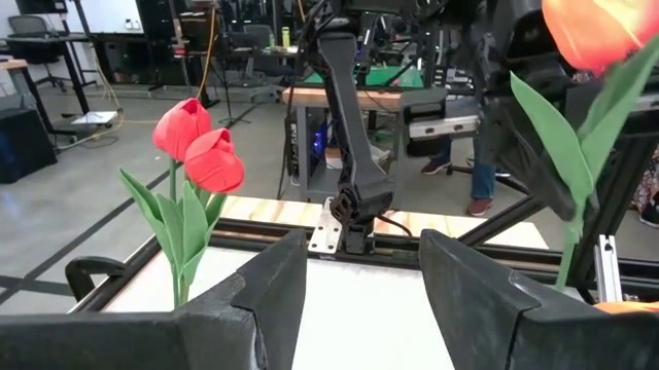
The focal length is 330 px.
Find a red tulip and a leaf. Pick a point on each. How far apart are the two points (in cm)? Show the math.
Red tulip: at (213, 164), depth ≈ 21.9 cm
Leaf: at (172, 217), depth ≈ 26.0 cm
Offset across the image ≈ 6.1 cm
Depth offset = 26.0 − 21.9 = 4.1 cm
Total distance = √(offset across the image² + depth offset²) = √(6.1² + 4.1²) = 7.3 cm
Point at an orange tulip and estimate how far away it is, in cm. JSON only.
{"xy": [591, 22], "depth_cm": 18.0}
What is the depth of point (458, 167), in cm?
279.6
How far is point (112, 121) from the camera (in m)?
3.68
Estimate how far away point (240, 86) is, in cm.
472.1
